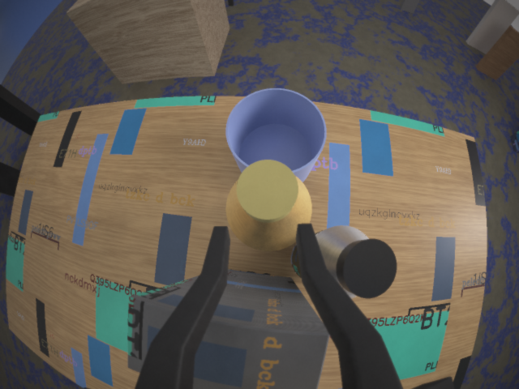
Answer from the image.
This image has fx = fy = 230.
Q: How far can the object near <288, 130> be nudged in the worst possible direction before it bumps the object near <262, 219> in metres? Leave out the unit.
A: 0.007
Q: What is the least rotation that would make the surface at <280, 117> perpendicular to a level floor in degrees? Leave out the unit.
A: 2
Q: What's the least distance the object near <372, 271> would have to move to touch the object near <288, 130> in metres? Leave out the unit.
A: 0.057
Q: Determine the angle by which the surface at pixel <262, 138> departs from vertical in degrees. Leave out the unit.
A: 90
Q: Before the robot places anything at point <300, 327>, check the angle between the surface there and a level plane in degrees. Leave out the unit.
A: 90
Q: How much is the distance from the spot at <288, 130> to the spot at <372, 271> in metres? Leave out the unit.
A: 0.230
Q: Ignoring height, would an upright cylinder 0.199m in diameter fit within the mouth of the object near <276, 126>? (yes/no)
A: No.
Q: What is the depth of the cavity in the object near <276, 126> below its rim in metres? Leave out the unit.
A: 0.070
